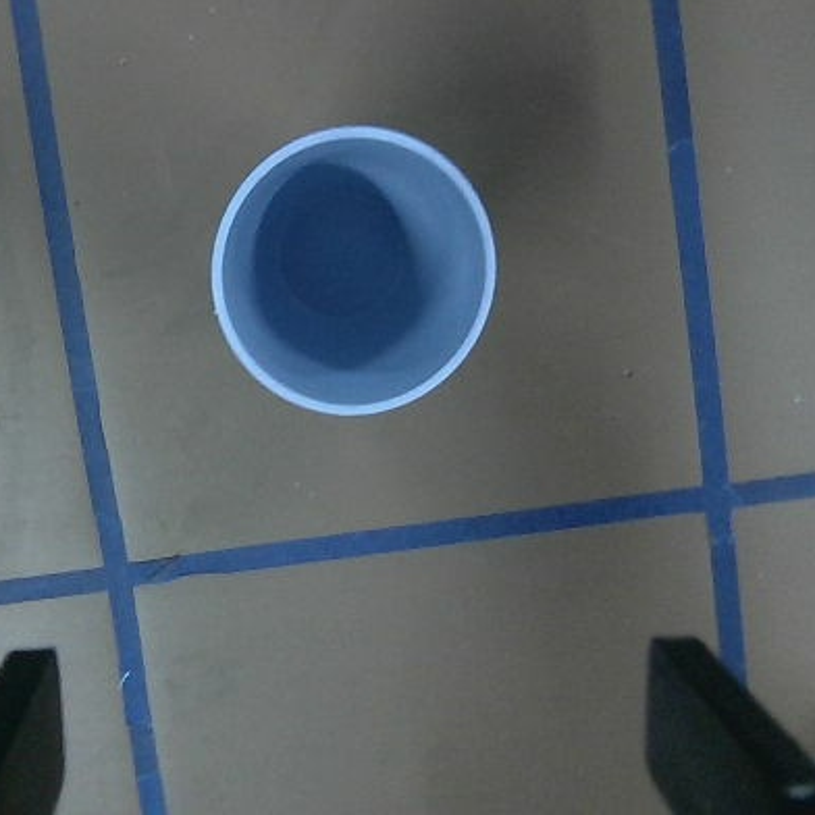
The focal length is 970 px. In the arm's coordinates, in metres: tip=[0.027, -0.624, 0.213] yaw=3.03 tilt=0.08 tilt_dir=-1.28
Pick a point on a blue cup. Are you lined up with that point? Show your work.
Blue cup: pixel (352, 254)
Going straight down, the gripper lands at: (328, 444)
Error right in the picture ≈ 0.011 m
Error up in the picture ≈ 0.074 m
Picture right, in the arm's axes = (cos(yaw), sin(yaw)) = (cos(3.03), sin(3.03)) = (-0.994, 0.111)
Picture up, in the arm's axes = (-sin(yaw), cos(yaw)) = (-0.111, -0.994)
Move = error right × picture right + error up × picture up = 0.011 × (-0.994, 0.111) + 0.074 × (-0.111, -0.994) = (-0.019, -0.072) m
Target = tip + move = (0.027, -0.624) + (-0.019, -0.072) = (0.008, -0.696) m
Distance to move = √((-0.019)² + (-0.072)²) = 0.074 m
Lined up (within 0.02 m)? 0.074 ≥ 0.02, so no
